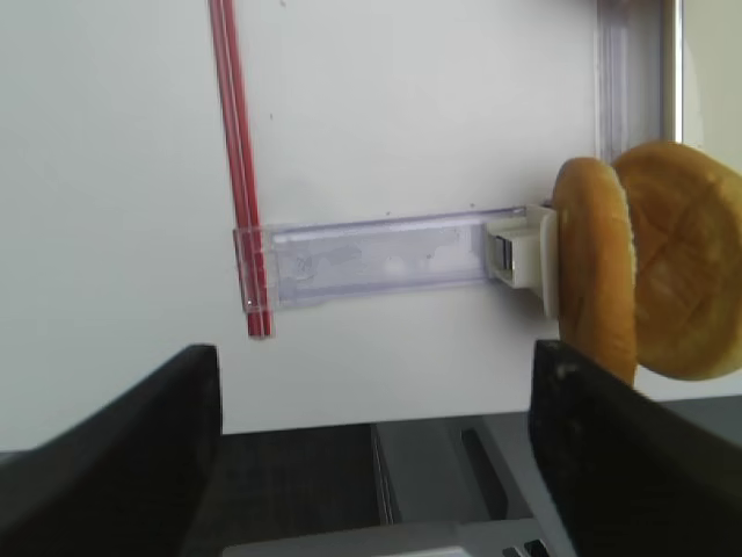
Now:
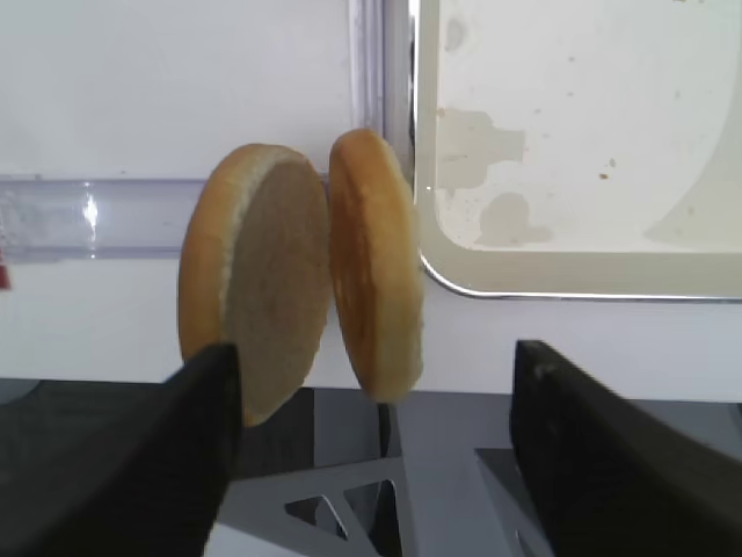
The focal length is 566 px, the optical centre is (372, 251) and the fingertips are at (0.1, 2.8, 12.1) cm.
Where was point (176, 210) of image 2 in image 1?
[439, 242]
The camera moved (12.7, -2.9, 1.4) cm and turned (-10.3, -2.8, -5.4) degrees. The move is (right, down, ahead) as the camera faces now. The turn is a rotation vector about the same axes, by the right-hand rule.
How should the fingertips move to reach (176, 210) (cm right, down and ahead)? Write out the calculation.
Same point in image 1: (439, 242)
Lens distortion: small
Corrected for the turn = (439, 242) rotated by (10.3, 2.8, 5.4) degrees = (474, 146)
Parallax in x = 474 - 176 = 298 px
Pixels from centre = 474 - 372 = 102 px
Depth = (focal length · move right - pixels from centre · move ahead) / parallax = (566 · 12.7 - 102 · 1.4) / 298 = (7188.2 - 142.8) / 298 = 7045.4 / 298 = 23.6 cm
Right of the camera = (x - centre x) · depth / focal length = (176 - 372) · 23.6 / 566 = -8.2 cm
Down from the camera = (y - centre y) · depth / focal length = (210 - 251) · 23.6 / 566 = -1.7 cm
From the fingertips = (right, down, depth) - fingertips = (-8.2, -1.7, 23.6) - (0.1, 2.8, 12.1) = (-8.3, -4.5, 11.5) cm
Between the fingers? no
